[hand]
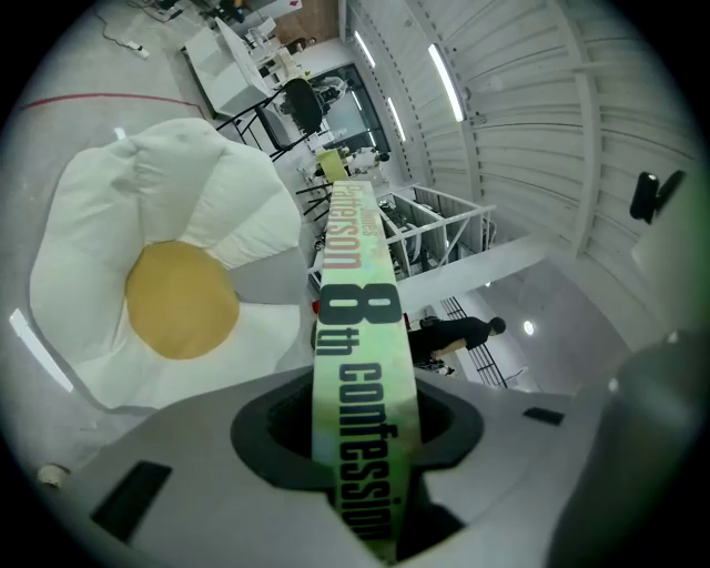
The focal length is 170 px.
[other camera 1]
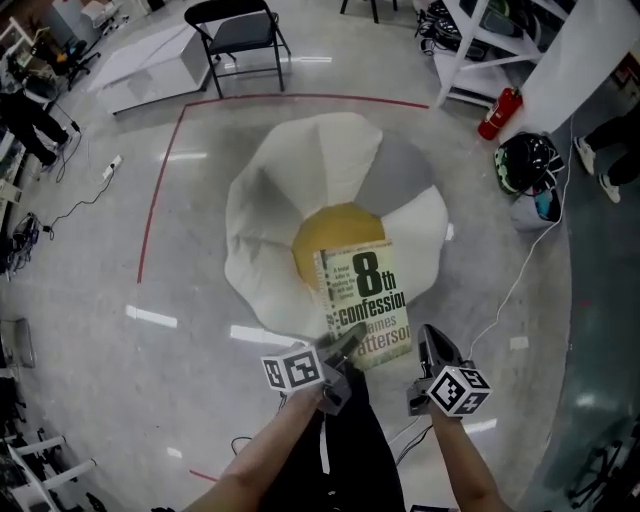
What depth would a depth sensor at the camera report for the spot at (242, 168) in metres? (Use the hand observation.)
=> The depth is 0.42 metres.
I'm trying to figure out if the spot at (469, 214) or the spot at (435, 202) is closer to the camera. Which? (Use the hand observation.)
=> The closer one is the spot at (469, 214).
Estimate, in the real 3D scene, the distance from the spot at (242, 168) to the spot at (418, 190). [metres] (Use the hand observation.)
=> Approximately 3.26 metres.
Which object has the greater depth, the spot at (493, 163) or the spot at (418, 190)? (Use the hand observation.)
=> The spot at (418, 190) is the more distant one.
